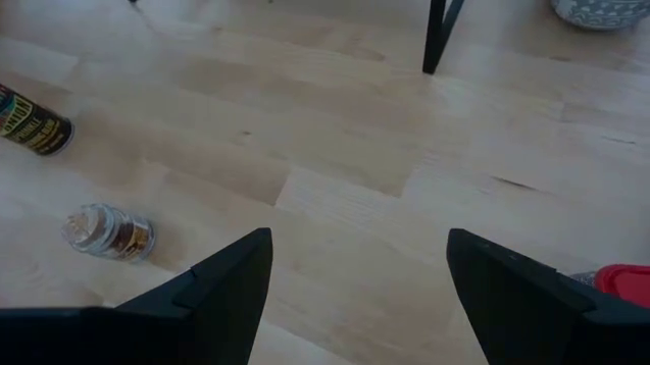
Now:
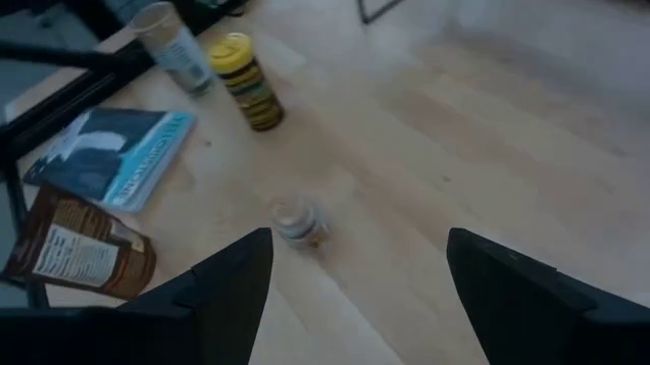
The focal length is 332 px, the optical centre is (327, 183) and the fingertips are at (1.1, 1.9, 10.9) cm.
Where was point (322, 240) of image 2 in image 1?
[145, 238]
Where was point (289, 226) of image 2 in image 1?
[85, 242]
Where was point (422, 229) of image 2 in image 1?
[240, 190]
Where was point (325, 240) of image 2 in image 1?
[148, 237]
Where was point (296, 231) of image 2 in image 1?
[101, 244]
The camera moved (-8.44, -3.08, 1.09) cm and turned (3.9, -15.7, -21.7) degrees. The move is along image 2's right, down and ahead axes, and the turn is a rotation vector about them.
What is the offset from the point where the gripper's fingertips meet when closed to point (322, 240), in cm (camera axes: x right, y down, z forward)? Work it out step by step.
In image 1: (145, 238)
Lens distortion: small
With the camera's turn undone = (145, 238) rotated by (-3.9, 15.7, 21.7) degrees = (237, 205)
Disparity in x = 237 − 322 = -85 px
Pixels from centre = 237 − 327 = -90 px
Depth = (focal length × move right − pixels from centre × move ahead) ÷ disparity = (332 × (-8.44) − (-90) × 1.09) ÷ (-85) = (-2802.08 − (-98.1)) ÷ (-85) = -2703.98 ÷ (-85) = 31.8 cm
Right of the camera = (x − centre x) × depth ÷ focal length = (322 − 327) × 31.8 ÷ 332 = -0.5 cm
Down from the camera = (y − centre y) × depth ÷ focal length = (240 − 183) × 31.8 ÷ 332 = 5.5 cm
From the fingertips = (right, down, depth) − fingertips = (-0.5, 5.5, 31.8) − (1.1, 1.9, 10.9) = (-1.6, 3.6, 20.9) cm
Between the fingers? no
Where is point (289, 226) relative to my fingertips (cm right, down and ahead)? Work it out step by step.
In image 1: (85, 242)
Lens distortion: small
With the camera's turn undone = (85, 242) rotated by (-3.9, 15.7, 21.7) degrees = (194, 189)
Disparity in x = 194 − 289 = -95 px
Pixels from centre = 194 − 327 = -133 px
Depth = (focal length × move right − pixels from centre × move ahead) ÷ disparity = (332 × (-8.44) − (-133) × 1.09) ÷ (-95) = (-2802.08 − (-144.97)) ÷ (-95) = -2657.11 ÷ (-95) = 28.0 cm
Right of the camera = (x − centre x) × depth ÷ focal length = (289 − 327) × 28.0 ÷ 332 = -3.2 cm
Down from the camera = (y − centre y) × depth ÷ focal length = (226 − 183) × 28.0 ÷ 332 = 3.6 cm
From the fingertips = (right, down, depth) − fingertips = (-3.2, 3.6, 28.0) − (1.1, 1.9, 10.9) = (-4.3, 1.7, 17.1) cm
Between the fingers? no
